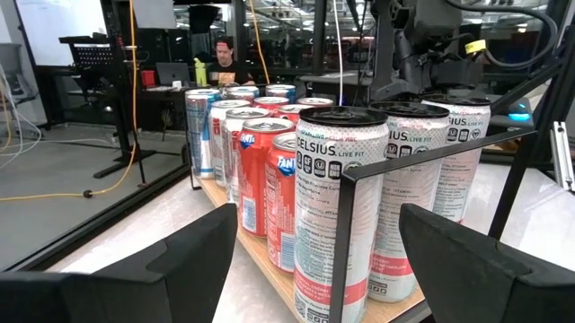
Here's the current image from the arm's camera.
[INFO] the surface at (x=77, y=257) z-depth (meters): 0.347
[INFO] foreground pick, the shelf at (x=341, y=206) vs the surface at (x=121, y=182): shelf at (x=341, y=206)
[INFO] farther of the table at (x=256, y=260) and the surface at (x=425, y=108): table at (x=256, y=260)
